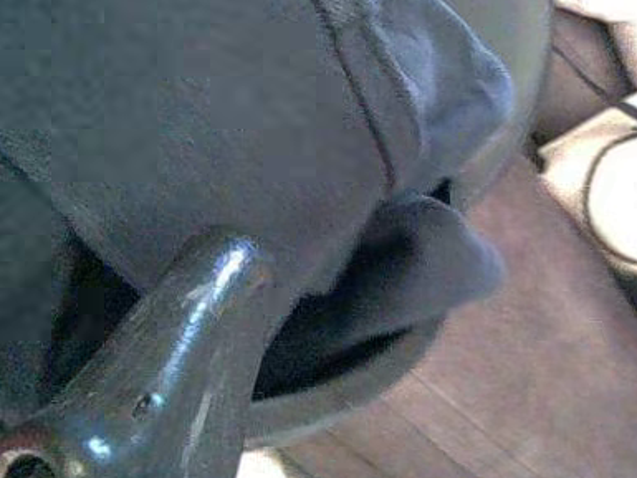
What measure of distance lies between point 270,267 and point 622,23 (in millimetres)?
912

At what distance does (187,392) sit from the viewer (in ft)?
0.225

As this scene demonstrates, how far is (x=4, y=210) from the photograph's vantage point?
102 millimetres

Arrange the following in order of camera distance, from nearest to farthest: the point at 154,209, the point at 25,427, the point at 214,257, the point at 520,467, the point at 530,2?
the point at 25,427 < the point at 214,257 < the point at 154,209 < the point at 530,2 < the point at 520,467

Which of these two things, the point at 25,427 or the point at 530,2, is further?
the point at 530,2

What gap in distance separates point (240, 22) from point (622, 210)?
0.836 metres

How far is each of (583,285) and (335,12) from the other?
778 millimetres

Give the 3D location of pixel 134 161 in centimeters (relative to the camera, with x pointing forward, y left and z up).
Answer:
(11.0, 3.0, 1.3)

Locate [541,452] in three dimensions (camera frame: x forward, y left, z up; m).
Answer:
(0.711, -0.241, -0.230)

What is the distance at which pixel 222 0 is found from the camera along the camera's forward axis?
0.356ft

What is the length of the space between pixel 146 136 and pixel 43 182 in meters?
0.018

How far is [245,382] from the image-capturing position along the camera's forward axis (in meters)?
0.091

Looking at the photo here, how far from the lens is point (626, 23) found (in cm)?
85.1

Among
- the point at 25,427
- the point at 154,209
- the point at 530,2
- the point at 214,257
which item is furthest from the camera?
the point at 530,2

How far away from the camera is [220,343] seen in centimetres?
7.7

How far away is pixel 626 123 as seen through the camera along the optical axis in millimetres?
825

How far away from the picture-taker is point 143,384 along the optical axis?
2.53 inches

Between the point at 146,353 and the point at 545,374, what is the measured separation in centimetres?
72.7

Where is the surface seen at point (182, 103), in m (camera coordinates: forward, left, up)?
(0.114, 0.023, 0.023)

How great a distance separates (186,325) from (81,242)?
0.044 metres

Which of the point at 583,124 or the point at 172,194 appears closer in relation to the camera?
the point at 172,194

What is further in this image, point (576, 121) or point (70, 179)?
point (576, 121)

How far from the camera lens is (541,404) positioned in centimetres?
71.9
